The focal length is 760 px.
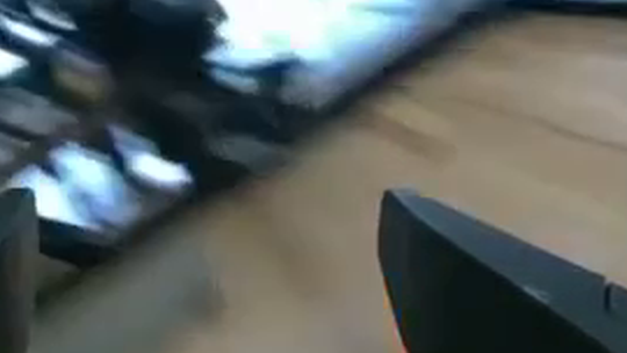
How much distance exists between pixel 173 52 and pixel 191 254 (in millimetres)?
196

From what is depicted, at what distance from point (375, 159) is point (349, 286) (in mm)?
186

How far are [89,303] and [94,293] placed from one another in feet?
0.059

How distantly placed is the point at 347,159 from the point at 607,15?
0.256 metres

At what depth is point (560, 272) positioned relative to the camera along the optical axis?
0.284ft

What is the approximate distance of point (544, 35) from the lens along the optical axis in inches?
29.27

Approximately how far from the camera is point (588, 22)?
2.380ft

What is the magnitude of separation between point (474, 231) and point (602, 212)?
0.403 m

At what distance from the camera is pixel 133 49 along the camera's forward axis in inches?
24.10

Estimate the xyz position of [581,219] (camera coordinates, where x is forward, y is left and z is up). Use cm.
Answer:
(47.7, -14.9, -2.2)

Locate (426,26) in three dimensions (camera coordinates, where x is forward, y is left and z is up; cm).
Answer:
(85.6, -11.9, 16.5)

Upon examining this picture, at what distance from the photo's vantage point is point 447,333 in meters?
0.096

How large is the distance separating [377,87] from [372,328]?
398 mm

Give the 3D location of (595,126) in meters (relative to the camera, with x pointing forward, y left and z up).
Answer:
(0.558, -0.185, 0.036)

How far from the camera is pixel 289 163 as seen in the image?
30.71 inches

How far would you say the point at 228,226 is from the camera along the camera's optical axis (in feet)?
2.344

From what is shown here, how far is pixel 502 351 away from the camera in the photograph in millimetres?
85

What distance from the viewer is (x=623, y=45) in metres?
0.648
